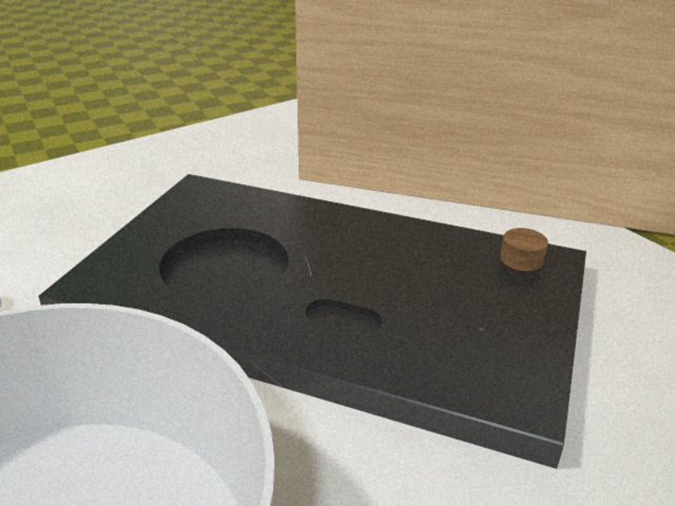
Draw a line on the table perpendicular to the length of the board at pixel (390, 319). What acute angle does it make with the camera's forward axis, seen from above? 20°.
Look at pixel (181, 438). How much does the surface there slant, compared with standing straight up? 11°.
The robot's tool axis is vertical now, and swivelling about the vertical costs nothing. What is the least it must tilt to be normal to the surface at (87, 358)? 83°.
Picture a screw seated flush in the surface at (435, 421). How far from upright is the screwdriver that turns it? 90°.
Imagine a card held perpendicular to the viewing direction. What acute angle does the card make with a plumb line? 34°.
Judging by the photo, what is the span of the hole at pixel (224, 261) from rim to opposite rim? 5 cm.
